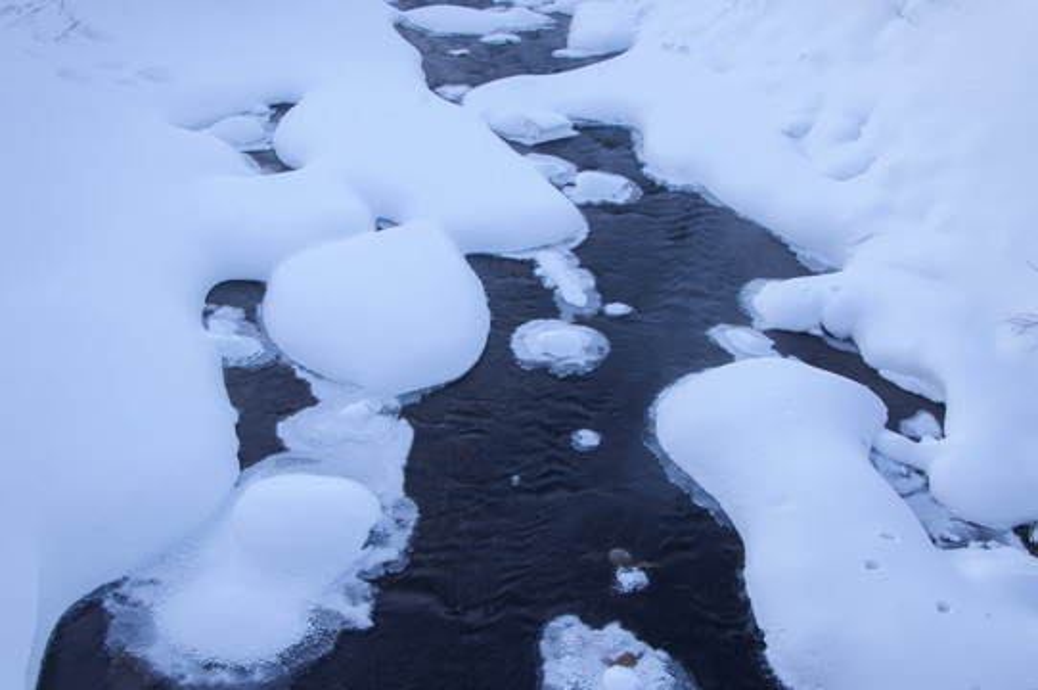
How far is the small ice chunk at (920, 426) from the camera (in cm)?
454.3
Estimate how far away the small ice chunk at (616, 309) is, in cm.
532.0
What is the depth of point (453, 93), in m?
8.023
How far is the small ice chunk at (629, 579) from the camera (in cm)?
368.4
